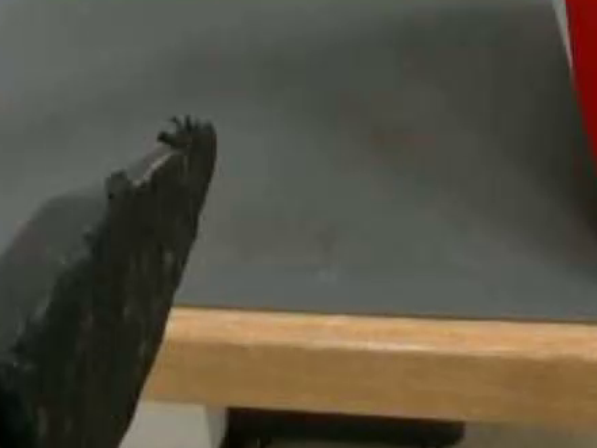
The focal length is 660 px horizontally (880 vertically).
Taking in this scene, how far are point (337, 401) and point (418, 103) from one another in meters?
0.176

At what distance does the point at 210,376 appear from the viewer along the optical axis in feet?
0.949

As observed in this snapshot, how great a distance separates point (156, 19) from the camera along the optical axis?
0.570 metres

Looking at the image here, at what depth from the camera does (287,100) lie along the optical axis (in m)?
0.420

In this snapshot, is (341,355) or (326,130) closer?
(341,355)

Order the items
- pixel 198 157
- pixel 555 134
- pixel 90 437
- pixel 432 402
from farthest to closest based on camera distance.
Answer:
1. pixel 555 134
2. pixel 432 402
3. pixel 198 157
4. pixel 90 437

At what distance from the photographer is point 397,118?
39.1 cm

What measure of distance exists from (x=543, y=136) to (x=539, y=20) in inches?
6.45

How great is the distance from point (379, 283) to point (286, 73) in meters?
0.202

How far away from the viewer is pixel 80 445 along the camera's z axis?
0.095m

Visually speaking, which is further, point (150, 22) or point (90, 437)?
point (150, 22)

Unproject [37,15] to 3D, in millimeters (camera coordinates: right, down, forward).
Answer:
(-212, -132, 598)

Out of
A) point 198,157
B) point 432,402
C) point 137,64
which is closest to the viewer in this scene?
point 198,157

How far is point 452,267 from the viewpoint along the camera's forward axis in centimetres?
28.4

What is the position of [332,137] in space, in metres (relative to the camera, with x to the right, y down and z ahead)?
(0.020, -0.037, 0.378)

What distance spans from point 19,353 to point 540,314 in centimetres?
21.5

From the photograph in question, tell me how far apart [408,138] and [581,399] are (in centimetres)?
15.8

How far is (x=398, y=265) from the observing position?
0.952 ft

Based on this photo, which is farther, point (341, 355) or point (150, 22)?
point (150, 22)

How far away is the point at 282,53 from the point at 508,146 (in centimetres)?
19.1

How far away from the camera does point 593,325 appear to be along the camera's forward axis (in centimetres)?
25.2

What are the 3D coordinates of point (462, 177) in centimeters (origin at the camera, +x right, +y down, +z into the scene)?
(8.6, -1.8, 33.9)

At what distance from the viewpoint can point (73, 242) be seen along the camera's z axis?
99 mm
